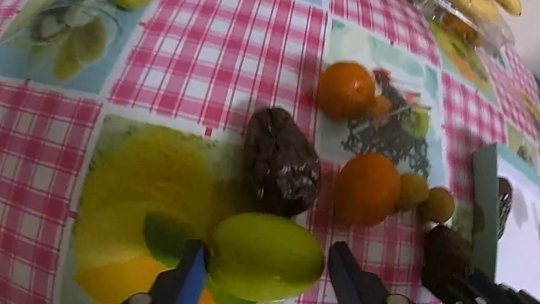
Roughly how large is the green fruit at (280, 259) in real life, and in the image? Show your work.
Physical size ~ 4.6 cm
Edges: (212, 251), (323, 265)
Size in the image = sqrt((323 - 212)**2 + (265 - 251)**2) = 112 px
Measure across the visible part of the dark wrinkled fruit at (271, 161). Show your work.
Physical size ~ 3.6 cm
Edges: (243, 163), (318, 160)
Size in the image = sqrt((318 - 243)**2 + (163 - 160)**2) = 75 px
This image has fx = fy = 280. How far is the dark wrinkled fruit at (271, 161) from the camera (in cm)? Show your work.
Depth = focal length * physical size / size in the image = 280 * 3.6 / 75 = 13.4 cm
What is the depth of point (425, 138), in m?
0.20
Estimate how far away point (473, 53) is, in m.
0.28
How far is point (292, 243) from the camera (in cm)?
10.9
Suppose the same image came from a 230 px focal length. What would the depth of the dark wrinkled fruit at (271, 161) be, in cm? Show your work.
Depth = focal length * physical size / size in the image = 230 * 3.6 / 75 = 11.0 cm
